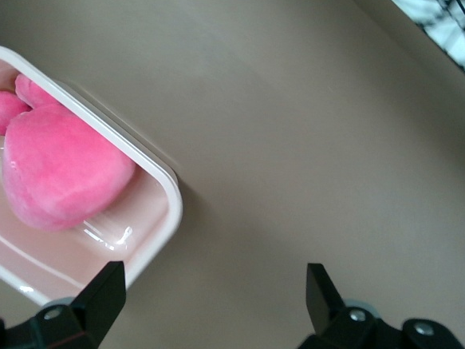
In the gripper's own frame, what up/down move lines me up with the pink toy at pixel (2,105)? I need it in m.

up by 0.102 meters

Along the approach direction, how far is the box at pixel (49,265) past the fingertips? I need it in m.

0.256 meters

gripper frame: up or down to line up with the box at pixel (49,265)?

down

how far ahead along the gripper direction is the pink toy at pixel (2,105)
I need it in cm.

27.5 centimeters

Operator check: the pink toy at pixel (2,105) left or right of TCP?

left

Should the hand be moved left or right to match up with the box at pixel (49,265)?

left

